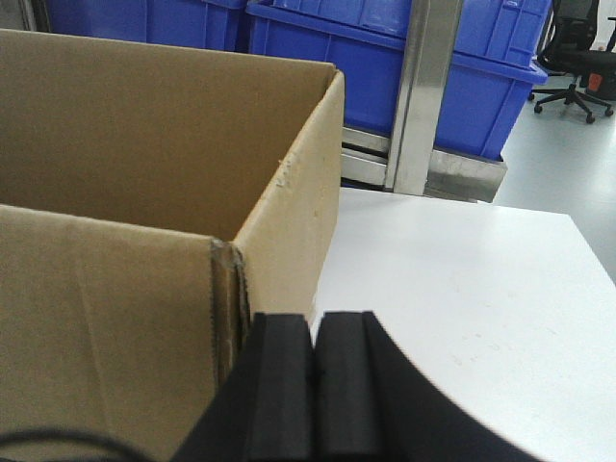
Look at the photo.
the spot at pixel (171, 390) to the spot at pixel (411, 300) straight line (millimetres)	406
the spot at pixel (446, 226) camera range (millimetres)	690
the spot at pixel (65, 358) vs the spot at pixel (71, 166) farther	spot at pixel (71, 166)
